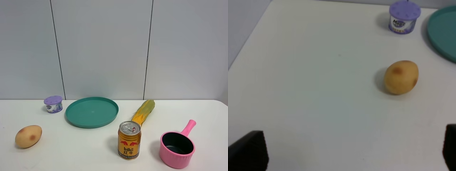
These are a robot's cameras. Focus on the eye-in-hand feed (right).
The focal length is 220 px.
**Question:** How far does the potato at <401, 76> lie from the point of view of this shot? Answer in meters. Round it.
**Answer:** about 0.37m

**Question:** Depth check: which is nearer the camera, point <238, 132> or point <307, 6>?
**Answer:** point <238, 132>

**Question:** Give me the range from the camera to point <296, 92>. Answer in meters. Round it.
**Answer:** about 0.42m

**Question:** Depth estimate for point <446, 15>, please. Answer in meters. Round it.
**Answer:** about 0.57m

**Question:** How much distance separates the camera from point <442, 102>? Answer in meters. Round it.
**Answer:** about 0.41m

